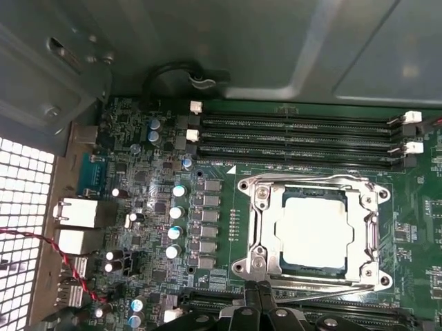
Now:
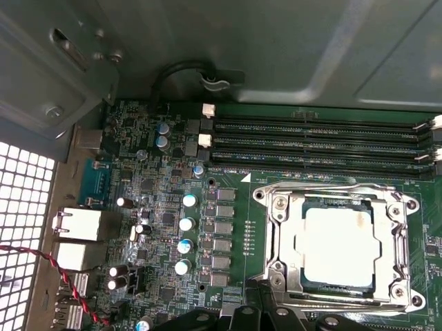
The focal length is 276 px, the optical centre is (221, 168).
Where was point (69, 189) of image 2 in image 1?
[68, 181]
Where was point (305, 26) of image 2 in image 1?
[279, 32]
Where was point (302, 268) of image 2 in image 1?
[281, 252]
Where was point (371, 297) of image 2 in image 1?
[343, 278]
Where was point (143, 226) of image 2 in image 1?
[137, 214]
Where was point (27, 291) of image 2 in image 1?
[32, 272]
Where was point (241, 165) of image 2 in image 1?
[227, 158]
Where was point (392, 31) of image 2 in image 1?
[357, 37]
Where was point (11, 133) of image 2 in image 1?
[14, 131]
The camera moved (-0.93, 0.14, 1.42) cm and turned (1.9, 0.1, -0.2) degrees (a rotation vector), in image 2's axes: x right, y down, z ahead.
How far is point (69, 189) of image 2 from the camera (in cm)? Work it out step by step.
In image 1: (68, 181)
Lens distortion: small
With the camera's turn undone = (68, 181) rotated by (-1.9, -0.1, 0.2) degrees = (67, 190)
Parallax in x = 67 − 69 = -2 px, too small to triangulate
Estimated depth ≈ 16.6 cm
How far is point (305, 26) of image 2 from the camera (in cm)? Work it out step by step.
In image 1: (279, 32)
Lens distortion: small
With the camera's turn undone = (279, 32) rotated by (-1.9, -0.1, 0.2) degrees = (278, 43)
Parallax in x = 278 − 305 = -27 px
Pixels from centre = 278 − 221 = 57 px
Depth = (focal length × move right − pixels from centre × move ahead) ÷ parallax = (276 × (-0.93) − 57 × 1.42) ÷ (-27) = (-256.68 − 80.94) ÷ (-27) = -337.62 ÷ (-27) = 12.5 cm
